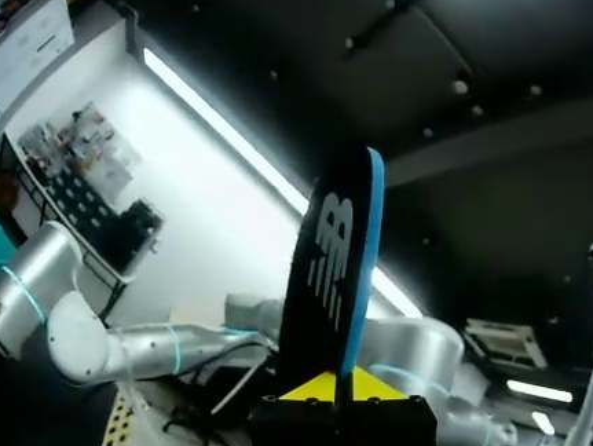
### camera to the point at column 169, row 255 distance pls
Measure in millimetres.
Roughly 2779 millimetres

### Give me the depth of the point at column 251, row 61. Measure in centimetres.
Roughly 308.8 centimetres

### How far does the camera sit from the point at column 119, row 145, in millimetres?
Roughly 2756 millimetres

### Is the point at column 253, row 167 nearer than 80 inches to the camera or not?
No

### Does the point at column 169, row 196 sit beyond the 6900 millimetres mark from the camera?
No

